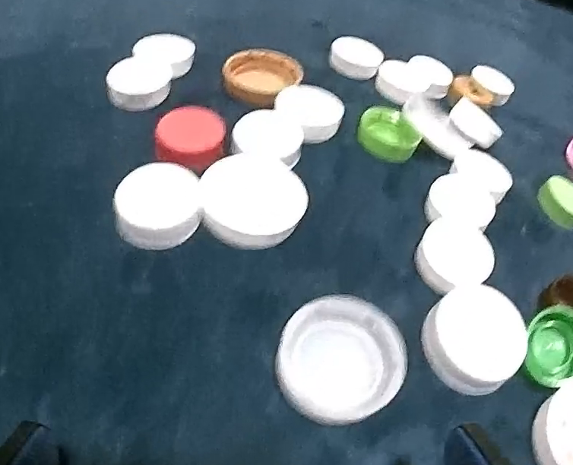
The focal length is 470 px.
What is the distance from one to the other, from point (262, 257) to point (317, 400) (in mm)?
56

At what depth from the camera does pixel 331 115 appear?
8.37 inches

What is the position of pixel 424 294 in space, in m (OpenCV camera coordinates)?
(0.052, 0.022, 0.170)

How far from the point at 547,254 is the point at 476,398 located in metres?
0.092

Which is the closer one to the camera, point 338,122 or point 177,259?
point 177,259

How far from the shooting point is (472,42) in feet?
1.123

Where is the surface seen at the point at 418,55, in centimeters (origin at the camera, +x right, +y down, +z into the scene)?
(8.4, -11.4, 27.7)

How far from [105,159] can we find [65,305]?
0.071m

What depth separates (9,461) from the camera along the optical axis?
0.080 m

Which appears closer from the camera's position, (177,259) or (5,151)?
(177,259)

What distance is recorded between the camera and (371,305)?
0.161m

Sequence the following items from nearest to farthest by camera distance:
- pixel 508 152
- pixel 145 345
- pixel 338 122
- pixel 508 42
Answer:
pixel 145 345
pixel 338 122
pixel 508 152
pixel 508 42

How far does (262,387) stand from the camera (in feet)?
0.448

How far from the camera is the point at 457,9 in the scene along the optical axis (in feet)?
1.266

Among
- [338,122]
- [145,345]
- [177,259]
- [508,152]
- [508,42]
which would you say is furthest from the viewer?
[508,42]

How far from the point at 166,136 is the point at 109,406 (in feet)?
0.357

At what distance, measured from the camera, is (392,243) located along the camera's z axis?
0.182 metres

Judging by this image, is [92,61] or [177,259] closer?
[177,259]

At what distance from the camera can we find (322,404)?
0.434 feet

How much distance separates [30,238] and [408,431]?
0.486 feet

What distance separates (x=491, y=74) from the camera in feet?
0.935

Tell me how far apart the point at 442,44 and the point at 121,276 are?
0.959ft

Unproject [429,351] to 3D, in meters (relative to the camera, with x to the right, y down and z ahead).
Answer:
(0.049, 0.039, 0.151)
